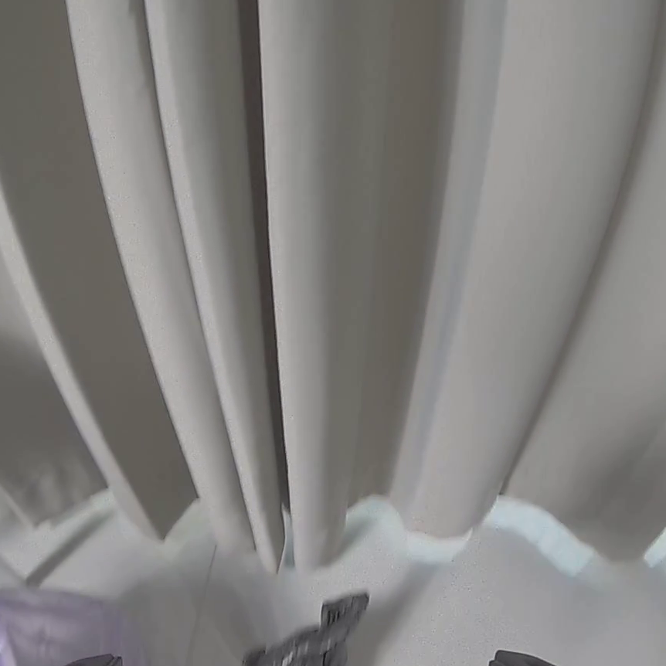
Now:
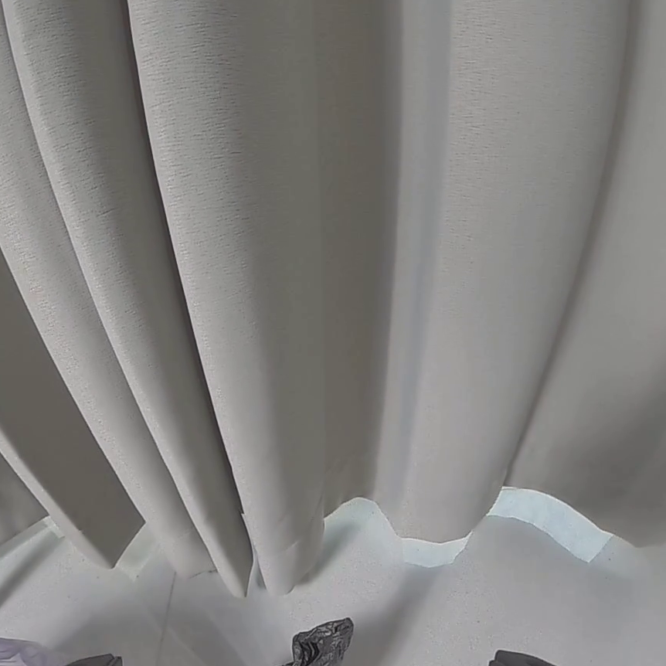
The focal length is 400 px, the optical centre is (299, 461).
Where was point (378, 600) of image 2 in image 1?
[386, 586]
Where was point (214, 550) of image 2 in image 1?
[259, 531]
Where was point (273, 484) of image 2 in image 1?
[315, 481]
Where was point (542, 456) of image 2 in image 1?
[536, 471]
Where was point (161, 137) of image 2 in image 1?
[277, 236]
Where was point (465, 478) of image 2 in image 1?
[467, 489]
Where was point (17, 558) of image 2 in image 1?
[70, 528]
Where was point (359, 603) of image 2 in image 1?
[370, 586]
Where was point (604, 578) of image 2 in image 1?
[582, 589]
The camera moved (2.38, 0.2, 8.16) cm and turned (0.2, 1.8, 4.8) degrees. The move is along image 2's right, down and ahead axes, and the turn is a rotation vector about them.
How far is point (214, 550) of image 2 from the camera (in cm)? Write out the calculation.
Match in image 1: (259, 531)
Lens distortion: small
With the camera's turn undone = (259, 531) rotated by (-0.2, -1.8, -4.8) degrees = (252, 536)
Disparity in x = 252 - 214 = 38 px
Pixels from centre = 252 - 299 = -47 px
Depth = (focal length × move right - pixels from centre × move ahead) / disparity = (400 × 2.38 - (-47) × 8.16) / 38 = (952 - (-383.52)) / 38 = 1335.52 / 38 = 35.1 cm
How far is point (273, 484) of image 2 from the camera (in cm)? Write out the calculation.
Match in image 1: (315, 481)
Lens distortion: small
With the camera's turn undone = (315, 481) rotated by (-0.2, -1.8, -4.8) degrees = (304, 481)
Disparity in x = 304 - 273 = 31 px
Pixels from centre = 304 - 299 = 5 px
Depth = (focal length × move right - pixels from centre × move ahead) / disparity = (400 × 2.38 - 5 × 8.16) / 31 = (952 - 40.8) / 31 = 911.2 / 31 = 29.4 cm
